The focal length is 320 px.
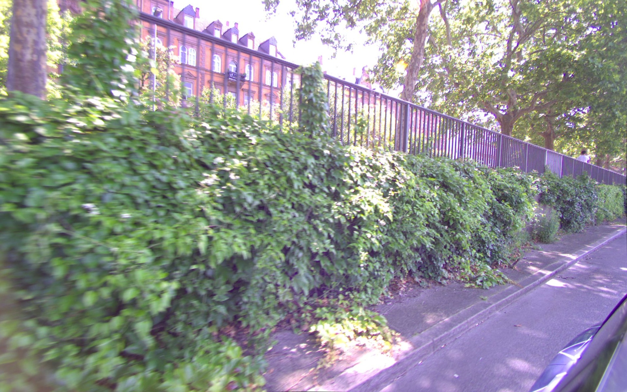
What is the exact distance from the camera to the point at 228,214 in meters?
2.50

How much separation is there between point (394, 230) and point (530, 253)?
4837 mm

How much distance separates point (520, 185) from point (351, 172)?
535cm

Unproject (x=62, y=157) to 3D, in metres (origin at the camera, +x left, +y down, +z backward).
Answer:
(1.29, -0.17, -1.70)

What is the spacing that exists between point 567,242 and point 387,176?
7.65 metres

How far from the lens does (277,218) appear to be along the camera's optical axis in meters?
2.79

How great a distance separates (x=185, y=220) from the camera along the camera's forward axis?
2.19 m

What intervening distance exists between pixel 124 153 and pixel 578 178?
47.4ft

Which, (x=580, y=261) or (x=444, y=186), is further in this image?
(x=580, y=261)

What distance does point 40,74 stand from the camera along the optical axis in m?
2.19

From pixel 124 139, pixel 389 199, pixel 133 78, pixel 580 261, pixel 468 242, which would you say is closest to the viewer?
pixel 124 139

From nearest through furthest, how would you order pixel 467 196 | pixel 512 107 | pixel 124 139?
pixel 124 139 < pixel 467 196 < pixel 512 107

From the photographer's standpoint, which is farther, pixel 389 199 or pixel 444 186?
pixel 444 186

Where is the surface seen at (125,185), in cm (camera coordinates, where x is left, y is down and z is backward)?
(103, -4, -182)

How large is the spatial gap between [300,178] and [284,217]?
0.41 m

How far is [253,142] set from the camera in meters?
2.89

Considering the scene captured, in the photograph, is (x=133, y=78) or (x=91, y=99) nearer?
(x=91, y=99)

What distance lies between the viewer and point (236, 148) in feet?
9.08

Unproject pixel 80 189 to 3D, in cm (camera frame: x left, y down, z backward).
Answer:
(118, -2, -167)

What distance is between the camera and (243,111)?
3.09 m

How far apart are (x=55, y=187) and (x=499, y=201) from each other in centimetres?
648

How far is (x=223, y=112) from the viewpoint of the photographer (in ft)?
9.76

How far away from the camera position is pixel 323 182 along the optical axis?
3.40 meters
